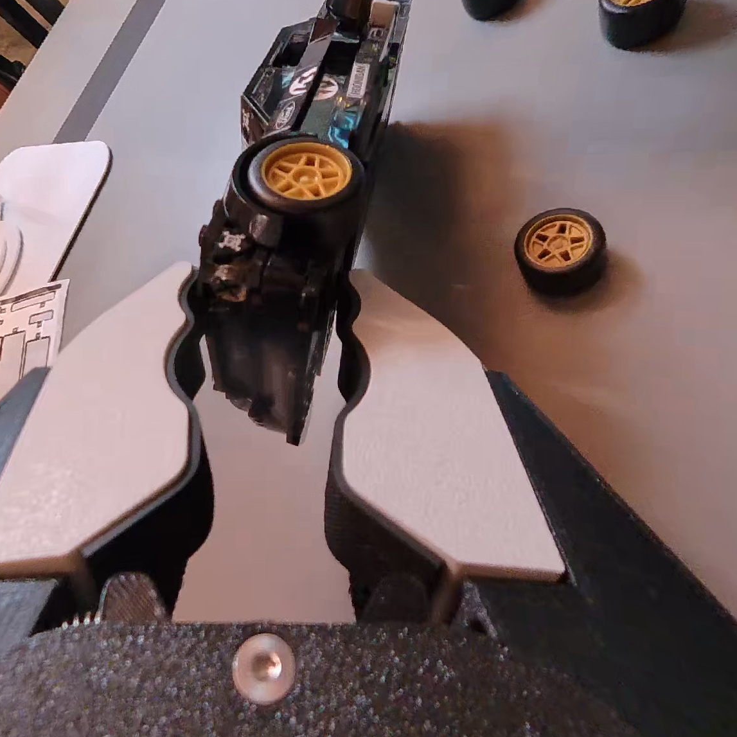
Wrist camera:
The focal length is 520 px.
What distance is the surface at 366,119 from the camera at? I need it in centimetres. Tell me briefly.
The range from the camera to the surface at 366,119 is 12.7 cm.
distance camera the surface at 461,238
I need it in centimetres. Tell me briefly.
From where the picture was taken, the surface at 461,238 is about 19.0 cm away.
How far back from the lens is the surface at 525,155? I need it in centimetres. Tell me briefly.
Seen from the camera, the surface at 525,155 lies at a depth of 19.1 cm.
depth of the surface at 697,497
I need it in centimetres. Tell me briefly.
The distance from the camera to the surface at 697,497 is 14.5 cm.
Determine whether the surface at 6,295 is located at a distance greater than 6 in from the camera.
Yes.
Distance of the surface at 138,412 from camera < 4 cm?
No.
